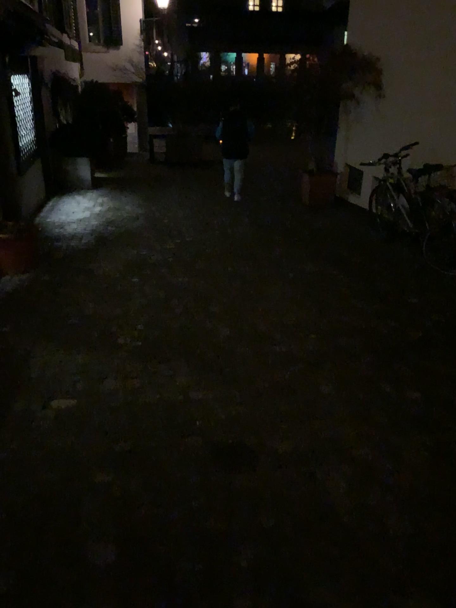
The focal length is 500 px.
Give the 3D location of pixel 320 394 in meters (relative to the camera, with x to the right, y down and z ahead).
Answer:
(0.48, 0.50, 2.59)

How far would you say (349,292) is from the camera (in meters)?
4.20

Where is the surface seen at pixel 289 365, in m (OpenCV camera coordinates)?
(0.36, 0.39, 2.89)

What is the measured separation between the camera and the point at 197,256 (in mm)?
4992

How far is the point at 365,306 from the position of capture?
3891 millimetres

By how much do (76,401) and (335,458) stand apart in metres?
1.24

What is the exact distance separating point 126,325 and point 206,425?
127cm

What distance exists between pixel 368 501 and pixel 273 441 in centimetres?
47

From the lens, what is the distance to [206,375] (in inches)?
108

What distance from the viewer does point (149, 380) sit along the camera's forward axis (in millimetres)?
2674

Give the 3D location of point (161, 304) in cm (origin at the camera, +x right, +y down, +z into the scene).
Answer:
(-49, 5, 374)

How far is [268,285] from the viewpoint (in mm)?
4266

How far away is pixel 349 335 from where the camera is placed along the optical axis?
3354 mm

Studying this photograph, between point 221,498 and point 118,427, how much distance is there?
0.63 metres

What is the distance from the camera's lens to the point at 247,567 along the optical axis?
157 cm

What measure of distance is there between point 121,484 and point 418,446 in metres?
1.26

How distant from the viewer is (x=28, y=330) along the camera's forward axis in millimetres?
3248
